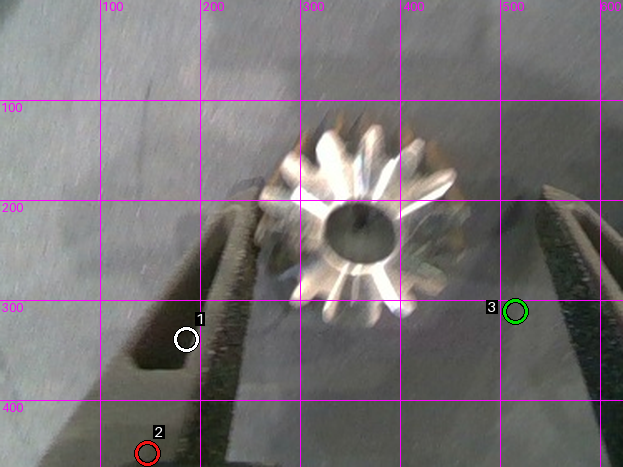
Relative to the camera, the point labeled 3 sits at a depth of 137 mm.
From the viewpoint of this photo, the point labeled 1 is 90 mm away.
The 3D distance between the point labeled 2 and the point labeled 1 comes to 25 mm.
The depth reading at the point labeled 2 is 67 mm.
